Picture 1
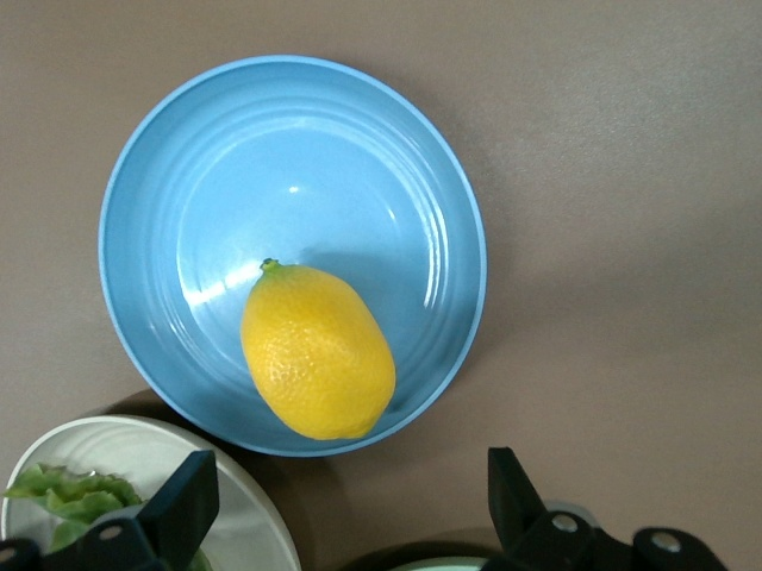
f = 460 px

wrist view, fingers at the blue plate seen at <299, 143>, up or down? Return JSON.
{"estimate": "up"}
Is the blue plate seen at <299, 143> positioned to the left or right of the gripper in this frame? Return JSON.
{"estimate": "left"}
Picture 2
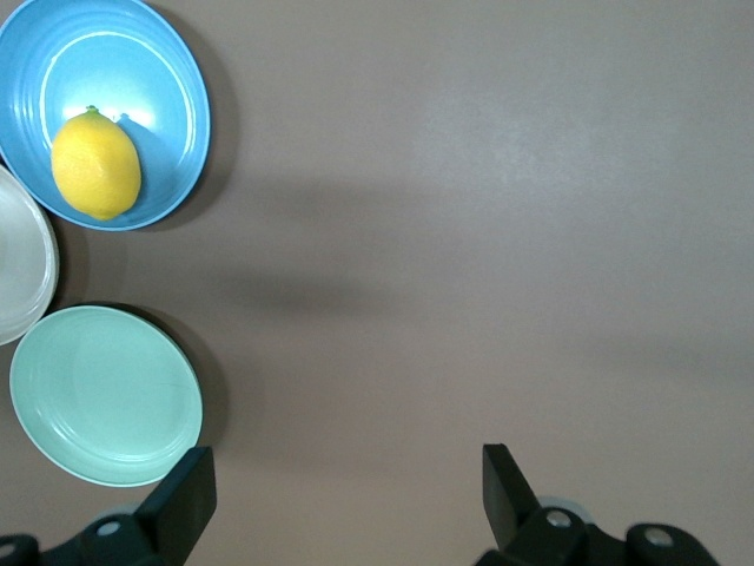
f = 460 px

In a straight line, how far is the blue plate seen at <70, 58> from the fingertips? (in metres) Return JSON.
{"estimate_m": 0.432}
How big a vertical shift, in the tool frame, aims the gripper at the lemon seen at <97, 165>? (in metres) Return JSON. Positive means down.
{"down_m": -0.131}
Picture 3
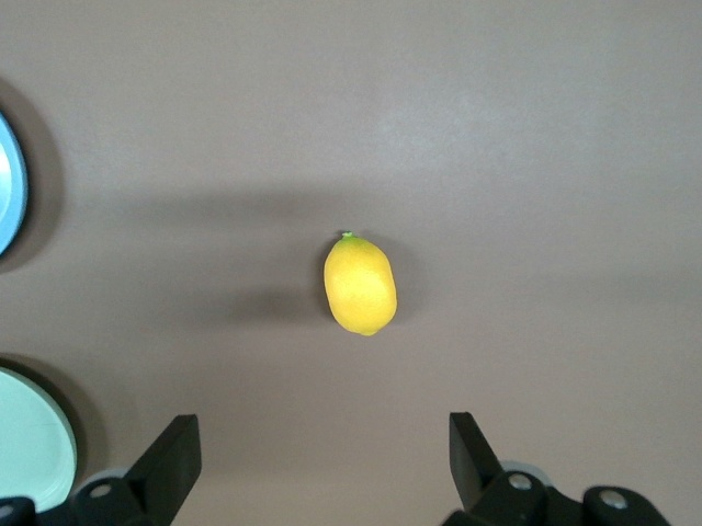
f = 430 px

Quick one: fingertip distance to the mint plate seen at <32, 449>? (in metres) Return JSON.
{"estimate_m": 0.445}
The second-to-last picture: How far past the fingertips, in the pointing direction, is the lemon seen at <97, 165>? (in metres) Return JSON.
{"estimate_m": 0.215}
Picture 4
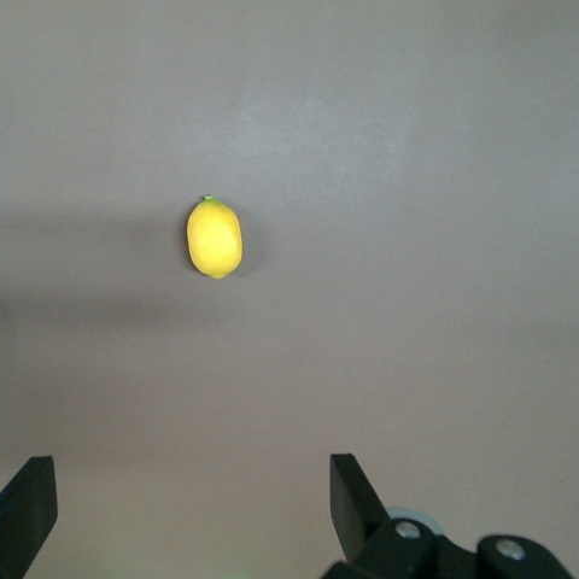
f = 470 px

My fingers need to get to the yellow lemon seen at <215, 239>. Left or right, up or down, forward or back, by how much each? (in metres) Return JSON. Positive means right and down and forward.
{"right_m": 0.004, "down_m": -0.075, "forward_m": 0.344}
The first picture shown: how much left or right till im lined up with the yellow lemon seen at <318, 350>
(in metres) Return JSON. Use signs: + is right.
{"right_m": -0.016}
